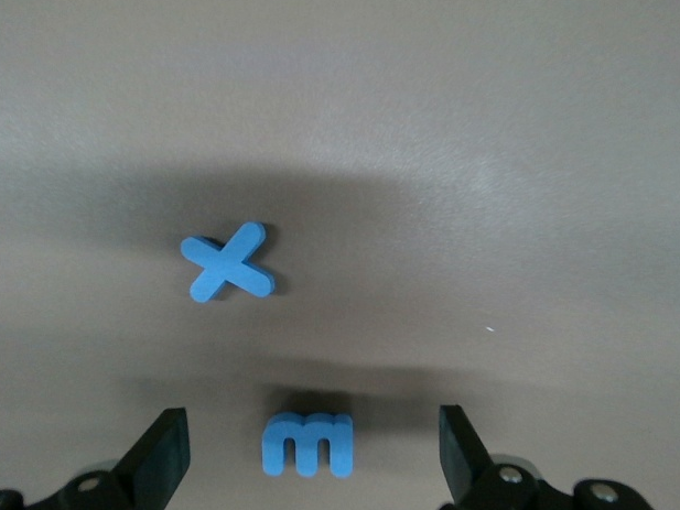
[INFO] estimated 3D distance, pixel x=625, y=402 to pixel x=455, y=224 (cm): 10
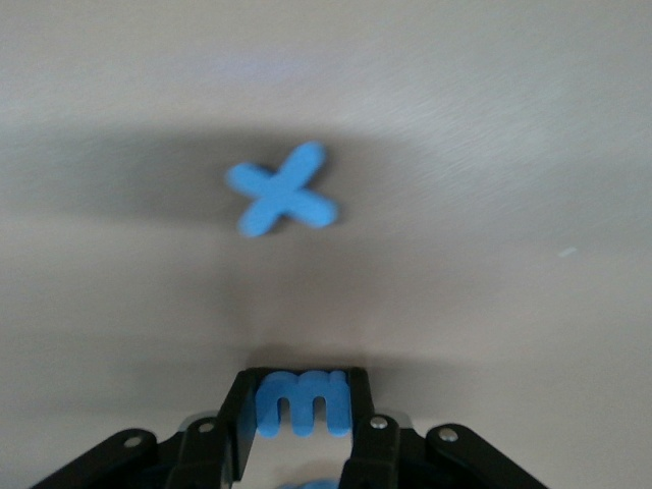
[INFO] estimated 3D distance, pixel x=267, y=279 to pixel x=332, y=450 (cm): 8
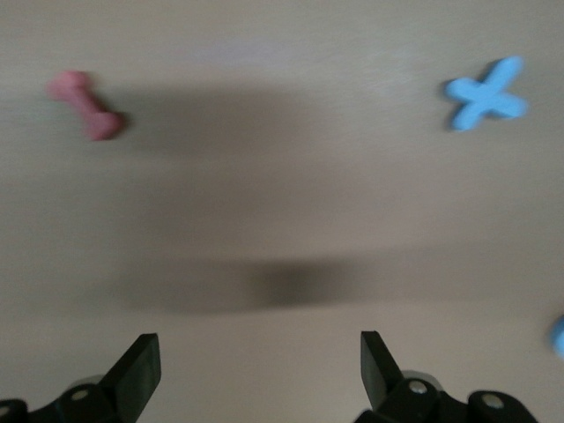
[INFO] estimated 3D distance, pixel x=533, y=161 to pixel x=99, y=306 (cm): 26
